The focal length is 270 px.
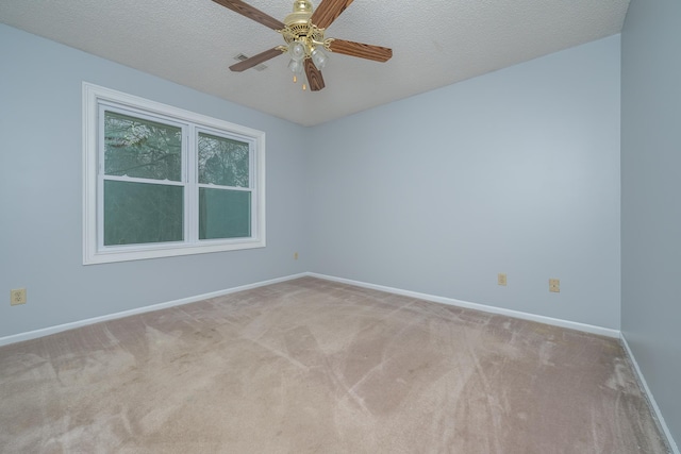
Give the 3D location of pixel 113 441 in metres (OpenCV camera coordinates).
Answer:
(-1.00, 0.95, 1.17)

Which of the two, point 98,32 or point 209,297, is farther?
point 209,297

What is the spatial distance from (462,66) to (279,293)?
3.28 meters

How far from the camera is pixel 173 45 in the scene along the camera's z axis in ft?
7.55

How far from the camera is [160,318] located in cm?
262

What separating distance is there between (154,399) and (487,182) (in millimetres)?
3200

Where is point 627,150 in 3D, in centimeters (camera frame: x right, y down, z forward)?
(212, -57, 197)

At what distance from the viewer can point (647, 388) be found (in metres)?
1.47

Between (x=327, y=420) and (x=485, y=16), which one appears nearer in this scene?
(x=327, y=420)

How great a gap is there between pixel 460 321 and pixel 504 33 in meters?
2.50

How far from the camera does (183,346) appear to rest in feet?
6.77

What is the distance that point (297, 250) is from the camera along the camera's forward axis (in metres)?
4.41

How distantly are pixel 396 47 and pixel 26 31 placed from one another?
3.00m

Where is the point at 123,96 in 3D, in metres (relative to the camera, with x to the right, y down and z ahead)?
(-2.12, -1.28, 2.61)

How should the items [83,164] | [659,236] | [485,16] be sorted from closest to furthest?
1. [659,236]
2. [485,16]
3. [83,164]

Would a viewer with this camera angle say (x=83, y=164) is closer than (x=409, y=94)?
Yes

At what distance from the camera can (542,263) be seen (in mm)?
2492

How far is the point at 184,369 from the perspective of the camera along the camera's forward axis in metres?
1.75

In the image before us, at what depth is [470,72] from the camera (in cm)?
274

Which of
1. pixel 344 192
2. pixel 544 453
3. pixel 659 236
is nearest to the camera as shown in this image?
pixel 544 453

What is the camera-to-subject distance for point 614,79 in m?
2.16

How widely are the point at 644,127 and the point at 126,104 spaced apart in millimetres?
4153

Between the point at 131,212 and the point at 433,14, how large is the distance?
328 cm
